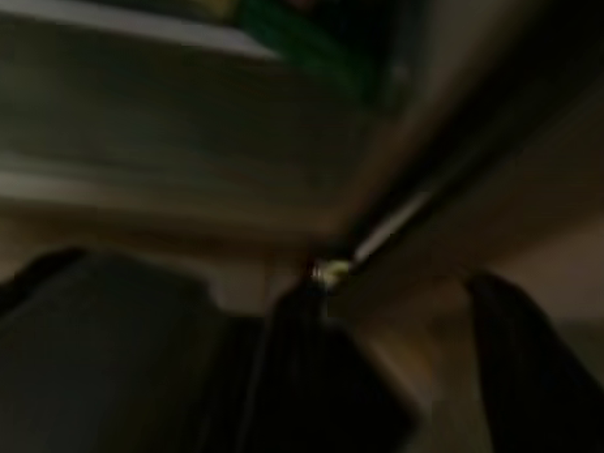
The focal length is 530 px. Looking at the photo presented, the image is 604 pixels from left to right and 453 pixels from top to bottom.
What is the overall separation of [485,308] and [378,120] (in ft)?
0.687

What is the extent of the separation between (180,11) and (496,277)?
20.7 centimetres

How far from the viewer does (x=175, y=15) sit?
25.1 cm

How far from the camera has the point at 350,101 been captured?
0.822 ft

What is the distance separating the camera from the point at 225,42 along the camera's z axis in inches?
9.60

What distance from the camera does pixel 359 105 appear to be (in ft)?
0.812

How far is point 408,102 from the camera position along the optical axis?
25.3 cm

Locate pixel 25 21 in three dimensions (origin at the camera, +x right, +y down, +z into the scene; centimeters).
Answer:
(-12.2, -9.1, 24.0)

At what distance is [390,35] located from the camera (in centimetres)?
24.7

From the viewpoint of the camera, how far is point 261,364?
0.257 feet

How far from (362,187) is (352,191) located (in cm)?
2.0

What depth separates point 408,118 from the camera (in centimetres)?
25.7

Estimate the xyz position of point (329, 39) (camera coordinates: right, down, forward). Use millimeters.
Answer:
(13, -88, 244)

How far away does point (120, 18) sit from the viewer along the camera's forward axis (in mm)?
240

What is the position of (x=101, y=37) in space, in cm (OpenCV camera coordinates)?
(-9.2, -8.7, 24.7)
